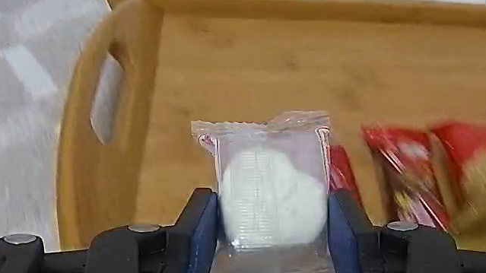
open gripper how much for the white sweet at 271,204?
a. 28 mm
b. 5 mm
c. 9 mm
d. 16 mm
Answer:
a. 28 mm
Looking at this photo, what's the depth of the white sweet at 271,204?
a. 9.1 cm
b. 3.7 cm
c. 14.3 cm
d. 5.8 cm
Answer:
c. 14.3 cm
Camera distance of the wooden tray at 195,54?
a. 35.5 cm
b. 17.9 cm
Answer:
a. 35.5 cm
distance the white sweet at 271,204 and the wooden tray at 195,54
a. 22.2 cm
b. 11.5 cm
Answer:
a. 22.2 cm
